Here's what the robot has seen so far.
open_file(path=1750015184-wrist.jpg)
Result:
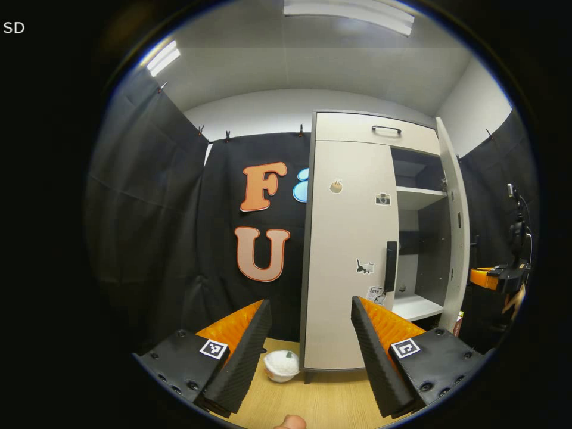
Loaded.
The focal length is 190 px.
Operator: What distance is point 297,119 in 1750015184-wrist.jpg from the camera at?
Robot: It's roughly 163.6 cm from the lens.
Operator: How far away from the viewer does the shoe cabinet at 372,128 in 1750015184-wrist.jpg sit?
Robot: Maybe 52.6 cm.
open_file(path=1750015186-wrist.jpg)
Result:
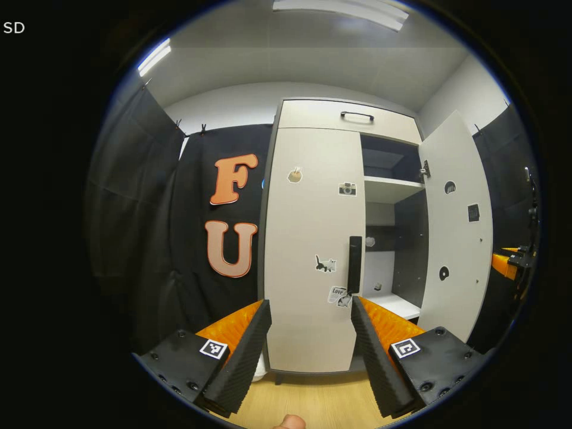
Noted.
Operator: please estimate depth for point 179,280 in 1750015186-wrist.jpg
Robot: It's roughly 114.5 cm from the lens.
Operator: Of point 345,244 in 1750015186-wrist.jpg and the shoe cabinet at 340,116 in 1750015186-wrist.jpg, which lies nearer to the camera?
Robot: The nearer one is point 345,244 in 1750015186-wrist.jpg.
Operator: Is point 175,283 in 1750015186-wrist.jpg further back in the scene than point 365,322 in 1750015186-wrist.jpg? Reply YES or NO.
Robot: YES
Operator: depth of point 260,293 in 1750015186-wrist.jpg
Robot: Depth: 44.7 cm.
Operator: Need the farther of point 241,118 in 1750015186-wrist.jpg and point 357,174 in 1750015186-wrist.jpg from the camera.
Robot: It's point 241,118 in 1750015186-wrist.jpg.
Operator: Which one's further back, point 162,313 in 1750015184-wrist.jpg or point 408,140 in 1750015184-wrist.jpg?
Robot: It's point 162,313 in 1750015184-wrist.jpg.
